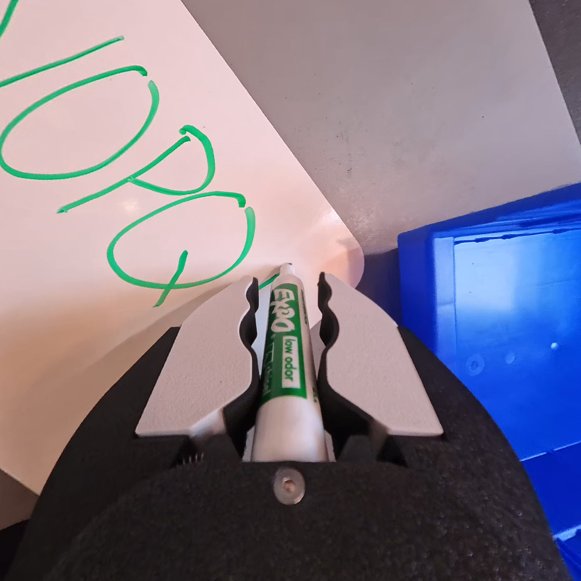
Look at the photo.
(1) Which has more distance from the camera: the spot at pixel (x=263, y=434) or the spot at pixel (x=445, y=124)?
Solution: The spot at pixel (x=445, y=124)
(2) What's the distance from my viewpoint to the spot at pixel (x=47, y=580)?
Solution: 3.8 centimeters
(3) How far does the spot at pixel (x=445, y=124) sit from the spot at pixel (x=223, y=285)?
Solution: 17.7 centimeters
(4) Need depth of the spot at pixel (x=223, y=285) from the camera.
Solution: 15.8 centimeters
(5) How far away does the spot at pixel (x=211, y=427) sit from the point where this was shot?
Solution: 6.4 centimeters
